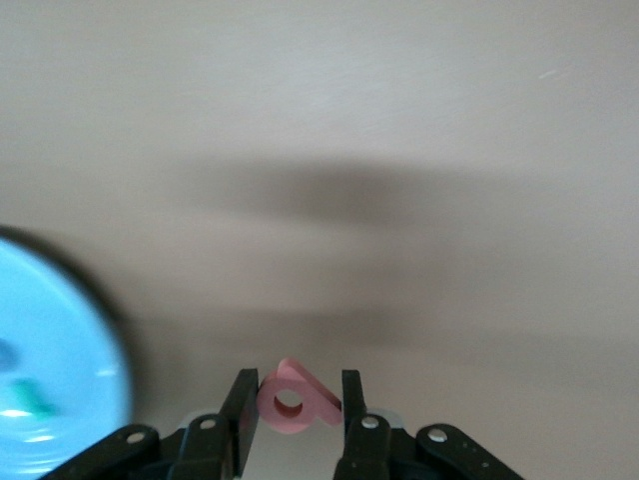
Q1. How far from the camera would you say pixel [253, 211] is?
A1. 22.5cm

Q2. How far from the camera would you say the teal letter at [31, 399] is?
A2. 26.1cm

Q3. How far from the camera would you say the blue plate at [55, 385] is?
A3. 25.7cm

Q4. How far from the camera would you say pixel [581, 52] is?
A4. 19.3cm

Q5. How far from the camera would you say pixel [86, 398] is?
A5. 25.6cm

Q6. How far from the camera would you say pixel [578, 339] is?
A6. 23.4cm

